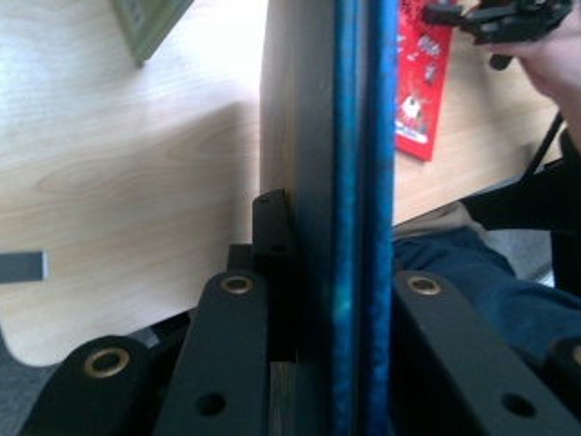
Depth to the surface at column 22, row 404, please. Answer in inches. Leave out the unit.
32
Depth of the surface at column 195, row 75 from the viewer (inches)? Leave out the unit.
13
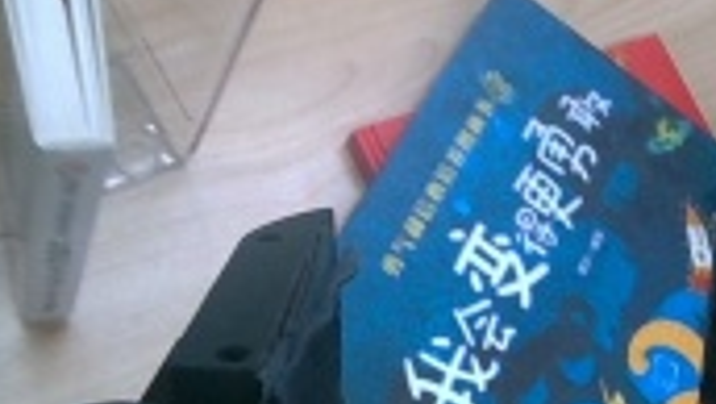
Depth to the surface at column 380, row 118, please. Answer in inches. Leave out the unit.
15
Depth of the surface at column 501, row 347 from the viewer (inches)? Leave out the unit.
13
